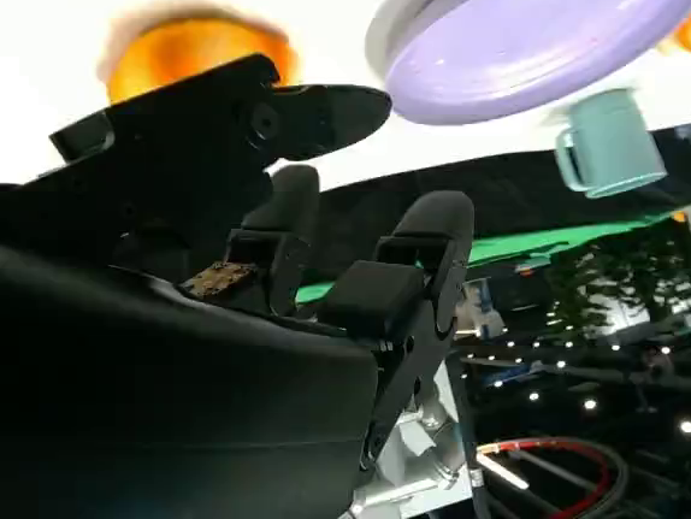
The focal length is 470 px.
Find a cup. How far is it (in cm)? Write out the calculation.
Location: (614, 158)
Endpoints: (559, 165), (645, 129)
Span in the image = √((645 - 559)² + (165 - 129)²) = 93 px
Actual span ≈ 9.0 cm
Distance = focal length × actual span / span in the image = 470 × 9.0 / 93 = 45.5 cm
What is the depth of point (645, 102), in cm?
55.2
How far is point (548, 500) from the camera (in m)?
4.226
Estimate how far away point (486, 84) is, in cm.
36.2
